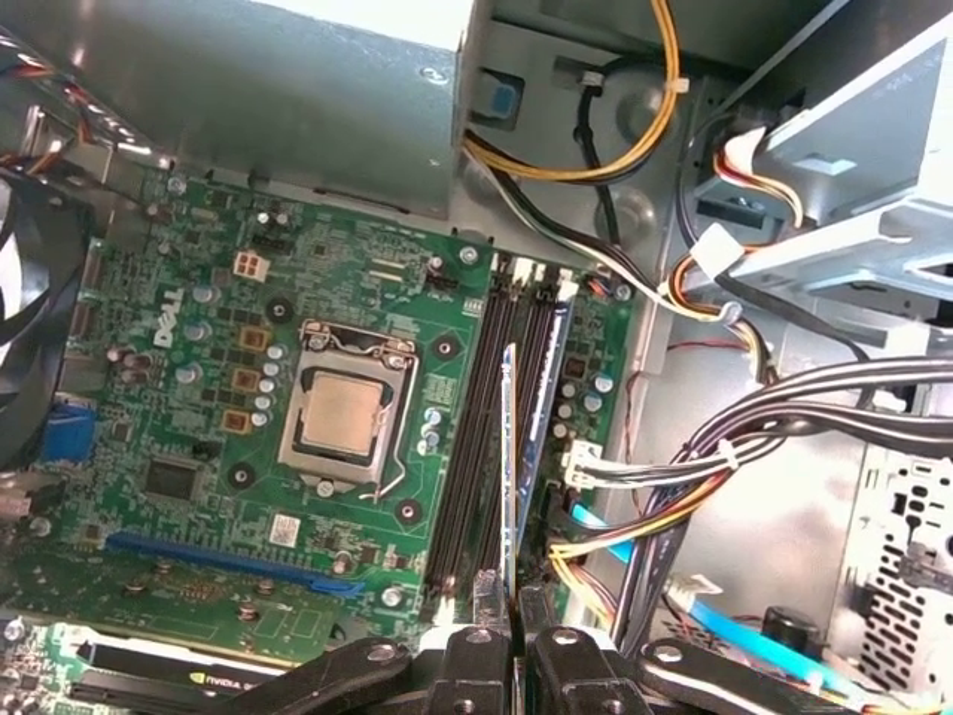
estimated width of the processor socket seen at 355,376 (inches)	2.0
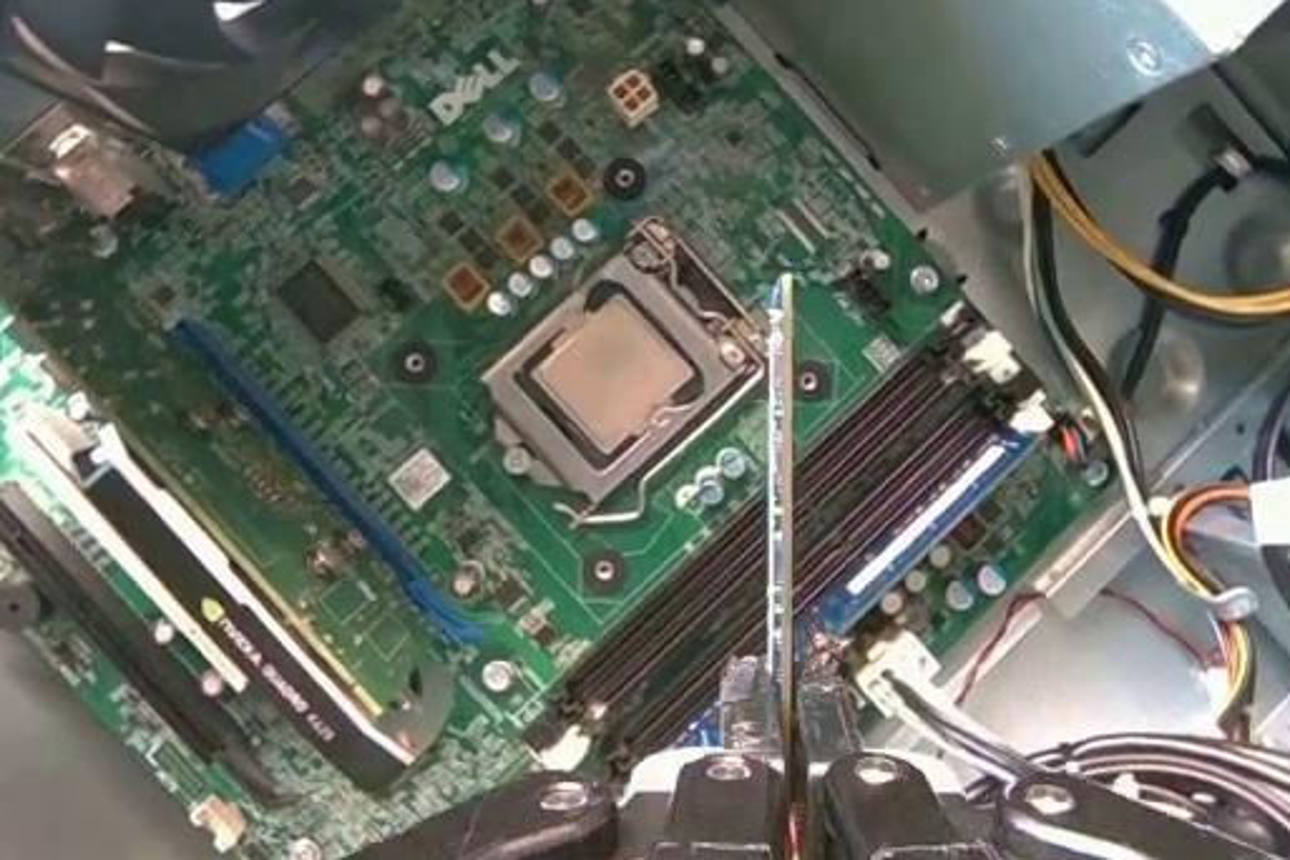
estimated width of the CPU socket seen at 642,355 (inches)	2.7
